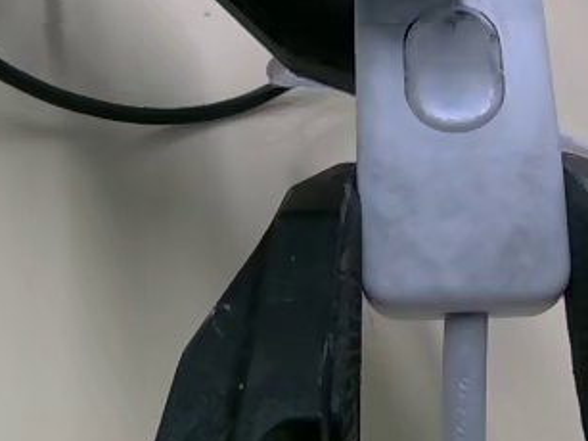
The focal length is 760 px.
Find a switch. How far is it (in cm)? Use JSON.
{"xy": [460, 146], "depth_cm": 8.8}
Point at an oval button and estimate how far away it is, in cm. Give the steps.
Pixel: (451, 64)
Edges: (450, 6), (456, 131)
Apparent span = sqrt((456 - 450)**2 + (131 - 6)**2) = 125 px
Actual span ~ 1.5 cm
Depth = focal length * actual span / apparent span = 760 * 1.5 / 125 = 9.1 cm
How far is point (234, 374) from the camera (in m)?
0.06
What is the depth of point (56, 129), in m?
0.23
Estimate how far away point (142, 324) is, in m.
0.19
